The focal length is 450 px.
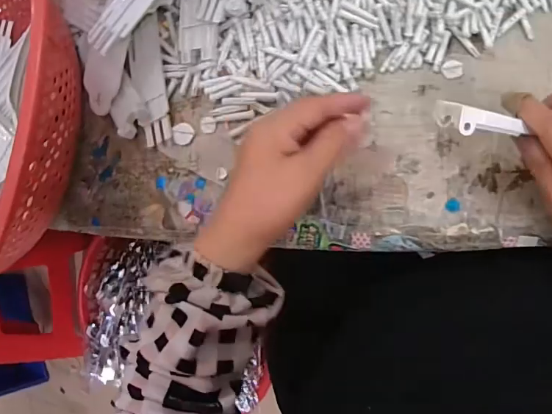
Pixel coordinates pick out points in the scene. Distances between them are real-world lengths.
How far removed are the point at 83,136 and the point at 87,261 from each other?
0.648 m

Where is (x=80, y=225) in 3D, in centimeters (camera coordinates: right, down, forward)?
(-22.6, 2.7, 48.1)

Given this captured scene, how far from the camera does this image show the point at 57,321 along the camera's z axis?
1.527m

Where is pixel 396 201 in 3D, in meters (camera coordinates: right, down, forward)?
(0.099, -0.004, 0.364)

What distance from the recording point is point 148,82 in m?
0.439

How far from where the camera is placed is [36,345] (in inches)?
63.07

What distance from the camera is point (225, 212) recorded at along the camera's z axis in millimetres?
301

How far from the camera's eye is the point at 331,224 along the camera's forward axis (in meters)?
0.383

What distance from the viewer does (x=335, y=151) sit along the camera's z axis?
300 millimetres

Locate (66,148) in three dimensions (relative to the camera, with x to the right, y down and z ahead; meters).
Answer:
(-0.216, -0.048, 0.419)

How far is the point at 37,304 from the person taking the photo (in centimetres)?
147.3

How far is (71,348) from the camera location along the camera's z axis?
1434 millimetres

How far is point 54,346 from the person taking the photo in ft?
4.997
